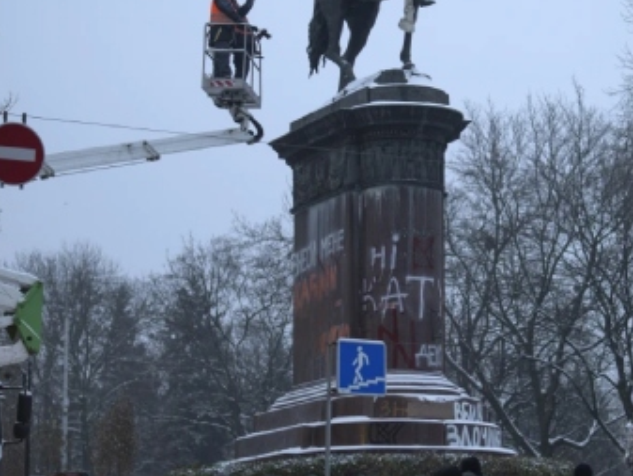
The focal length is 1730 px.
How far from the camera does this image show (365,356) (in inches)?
904

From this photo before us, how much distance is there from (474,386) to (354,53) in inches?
975

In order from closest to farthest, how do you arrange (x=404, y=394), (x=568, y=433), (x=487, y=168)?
1. (x=404, y=394)
2. (x=487, y=168)
3. (x=568, y=433)

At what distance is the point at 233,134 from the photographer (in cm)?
2900

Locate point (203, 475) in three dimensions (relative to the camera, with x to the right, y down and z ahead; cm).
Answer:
(-197, 415, 3056)

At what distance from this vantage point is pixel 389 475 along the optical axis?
26181 millimetres

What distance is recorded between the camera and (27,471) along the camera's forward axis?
31375 millimetres

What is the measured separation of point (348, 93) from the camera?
2985 centimetres

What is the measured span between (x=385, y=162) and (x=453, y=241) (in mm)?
26679

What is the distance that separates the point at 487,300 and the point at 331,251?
76.8 feet

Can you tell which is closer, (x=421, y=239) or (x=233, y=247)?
(x=421, y=239)

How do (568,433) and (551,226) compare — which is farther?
(568,433)

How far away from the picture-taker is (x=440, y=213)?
28826mm

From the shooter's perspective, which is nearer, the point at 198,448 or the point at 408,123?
the point at 408,123

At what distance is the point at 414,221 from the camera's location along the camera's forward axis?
28530 mm

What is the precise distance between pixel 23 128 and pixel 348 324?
862 centimetres

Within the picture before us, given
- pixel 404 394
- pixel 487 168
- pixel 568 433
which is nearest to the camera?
pixel 404 394

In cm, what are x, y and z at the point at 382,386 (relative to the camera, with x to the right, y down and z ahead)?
(88, 199, 2327)

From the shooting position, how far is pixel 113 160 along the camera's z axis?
90.3ft

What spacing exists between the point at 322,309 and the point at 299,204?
2.51 meters

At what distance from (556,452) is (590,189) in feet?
47.9

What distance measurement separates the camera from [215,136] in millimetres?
28887

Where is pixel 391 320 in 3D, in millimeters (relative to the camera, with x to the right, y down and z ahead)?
(1218, 1337, 28040)
